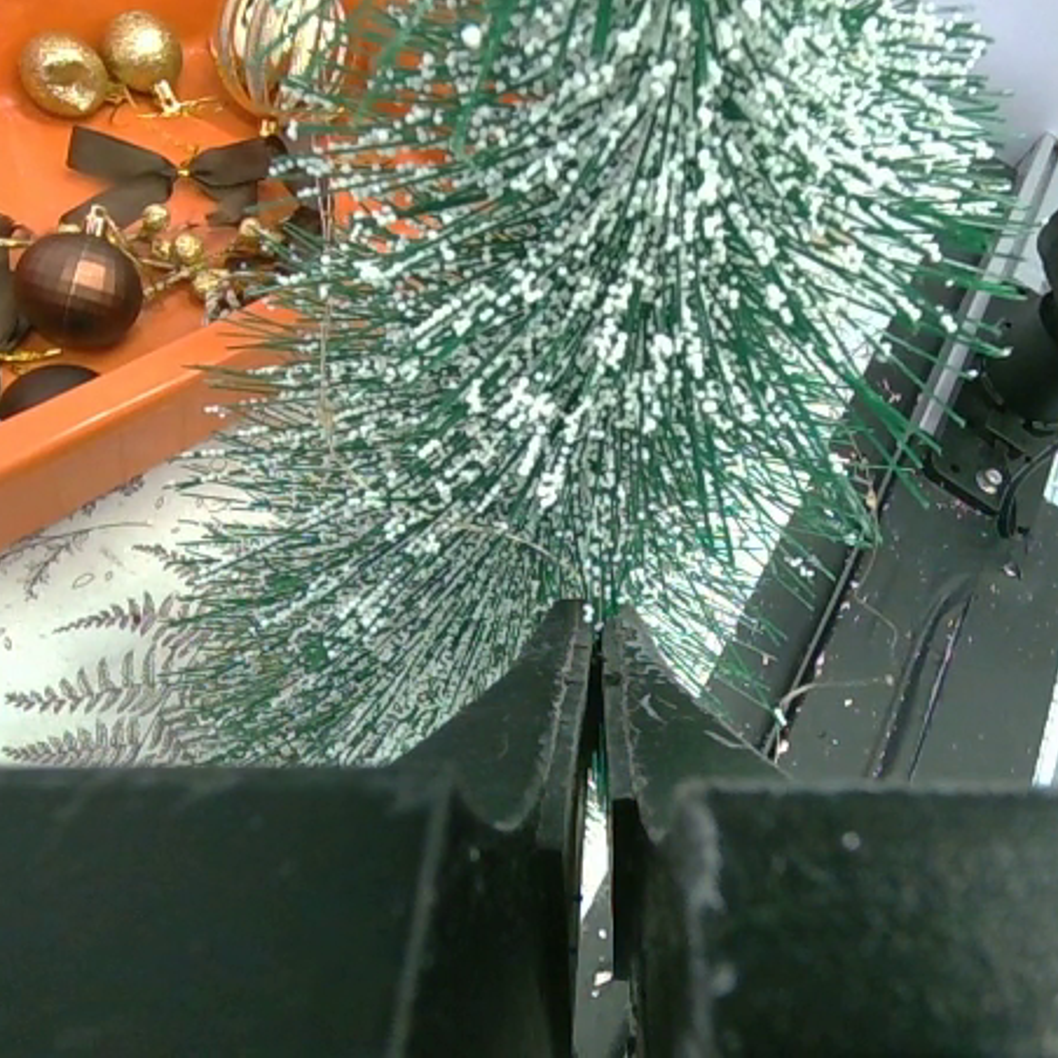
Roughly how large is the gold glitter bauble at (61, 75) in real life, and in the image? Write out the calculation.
True span: about 3.8 cm
Edge pixels: (35, 102), (89, 48)
Span in pixels = sqrt((89 - 35)^2 + (102 - 48)^2) = 76 px
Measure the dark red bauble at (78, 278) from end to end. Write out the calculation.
True span: about 4.6 cm
Edge pixels: (78, 235), (78, 347)
Span in pixels = 347 - 235 = 112 px
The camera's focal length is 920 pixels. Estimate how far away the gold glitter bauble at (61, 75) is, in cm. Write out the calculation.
Distance = focal length * true span / span in pixels = 920 * 3.8 / 76 = 46.0 cm
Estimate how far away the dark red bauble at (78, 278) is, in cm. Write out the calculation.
Distance = focal length * true span / span in pixels = 920 * 4.6 / 112 = 37.8 cm
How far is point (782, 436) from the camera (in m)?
0.135
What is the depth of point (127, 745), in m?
0.333
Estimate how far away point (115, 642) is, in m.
0.350
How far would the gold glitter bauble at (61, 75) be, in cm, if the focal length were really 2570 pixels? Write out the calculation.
Distance = focal length * true span / span in pixels = 2570 * 3.8 / 76 = 128.5 cm
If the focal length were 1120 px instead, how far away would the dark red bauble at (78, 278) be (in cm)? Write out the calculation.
Distance = focal length * true span / span in pixels = 1120 * 4.6 / 112 = 46.0 cm
